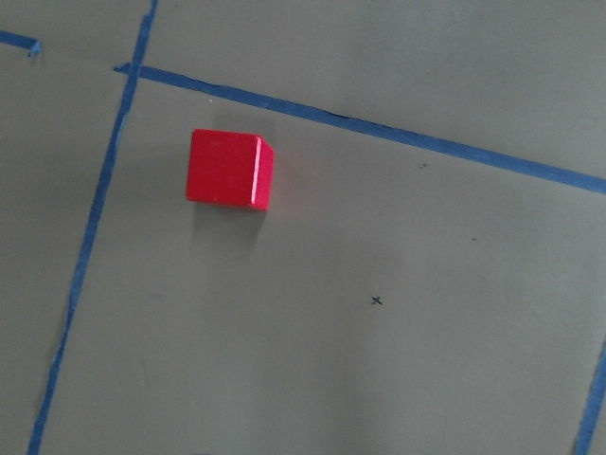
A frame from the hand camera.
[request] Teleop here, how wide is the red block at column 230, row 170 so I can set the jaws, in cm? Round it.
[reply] 6
